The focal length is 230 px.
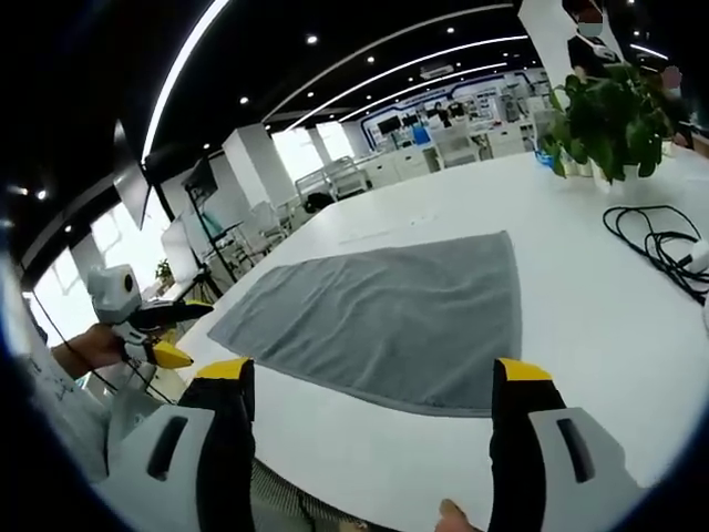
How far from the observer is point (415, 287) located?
0.369m

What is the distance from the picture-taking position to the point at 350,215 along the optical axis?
95.0 centimetres

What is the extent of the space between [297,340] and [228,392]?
0.325 m

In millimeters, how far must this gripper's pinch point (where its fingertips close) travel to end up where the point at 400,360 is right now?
152

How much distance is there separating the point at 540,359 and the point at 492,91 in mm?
7314

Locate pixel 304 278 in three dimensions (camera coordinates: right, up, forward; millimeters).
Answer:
(-159, -51, 585)

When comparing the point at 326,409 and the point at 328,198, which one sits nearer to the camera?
the point at 326,409

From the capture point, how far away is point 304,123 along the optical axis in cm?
548.6

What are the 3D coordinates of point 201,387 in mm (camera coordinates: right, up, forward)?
(-62, -49, 62)

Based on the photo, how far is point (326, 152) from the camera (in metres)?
5.654

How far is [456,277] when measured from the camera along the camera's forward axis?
34.8cm

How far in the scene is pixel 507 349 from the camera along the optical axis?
20.6 cm

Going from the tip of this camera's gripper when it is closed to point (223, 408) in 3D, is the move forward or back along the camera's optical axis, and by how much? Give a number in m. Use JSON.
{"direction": "back", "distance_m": 0.071}

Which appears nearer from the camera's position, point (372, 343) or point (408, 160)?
point (372, 343)

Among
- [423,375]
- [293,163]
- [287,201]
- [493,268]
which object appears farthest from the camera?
[293,163]

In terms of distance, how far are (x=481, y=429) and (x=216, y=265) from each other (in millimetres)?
2458

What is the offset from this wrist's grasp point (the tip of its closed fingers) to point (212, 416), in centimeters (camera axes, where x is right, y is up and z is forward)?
(-6.3, 0.3, -7.6)

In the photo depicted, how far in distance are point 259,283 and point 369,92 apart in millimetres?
6644

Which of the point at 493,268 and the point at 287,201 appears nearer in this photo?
the point at 493,268

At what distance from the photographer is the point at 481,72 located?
4.423m

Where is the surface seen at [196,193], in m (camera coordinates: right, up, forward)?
(-1.568, 0.603, 1.695)

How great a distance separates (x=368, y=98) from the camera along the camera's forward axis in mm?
5638

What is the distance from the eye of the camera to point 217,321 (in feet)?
1.910

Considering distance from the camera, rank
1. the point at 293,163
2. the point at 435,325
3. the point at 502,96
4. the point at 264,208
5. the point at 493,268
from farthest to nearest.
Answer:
1. the point at 293,163
2. the point at 264,208
3. the point at 502,96
4. the point at 493,268
5. the point at 435,325

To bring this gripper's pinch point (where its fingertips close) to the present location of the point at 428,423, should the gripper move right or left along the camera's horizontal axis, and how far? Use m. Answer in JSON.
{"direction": "right", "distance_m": 0.047}

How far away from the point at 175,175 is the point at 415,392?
5608 mm

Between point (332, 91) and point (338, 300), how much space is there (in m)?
5.802
